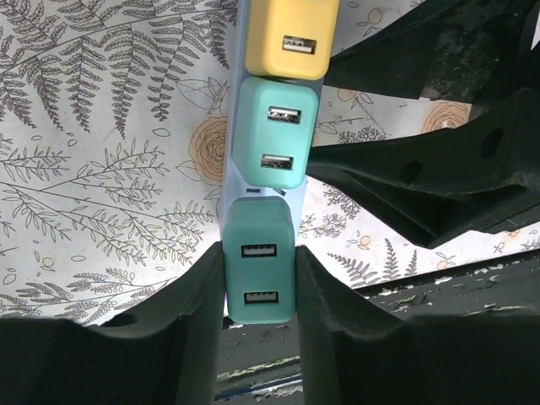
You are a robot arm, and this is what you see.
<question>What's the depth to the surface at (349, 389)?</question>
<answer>2.4 inches.</answer>
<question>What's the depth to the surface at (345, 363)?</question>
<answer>2.4 inches.</answer>
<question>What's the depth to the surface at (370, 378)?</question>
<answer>2.0 inches.</answer>
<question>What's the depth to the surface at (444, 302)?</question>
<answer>11.4 inches.</answer>
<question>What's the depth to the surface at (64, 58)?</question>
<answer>6.9 inches.</answer>
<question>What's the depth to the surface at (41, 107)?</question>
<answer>7.1 inches.</answer>
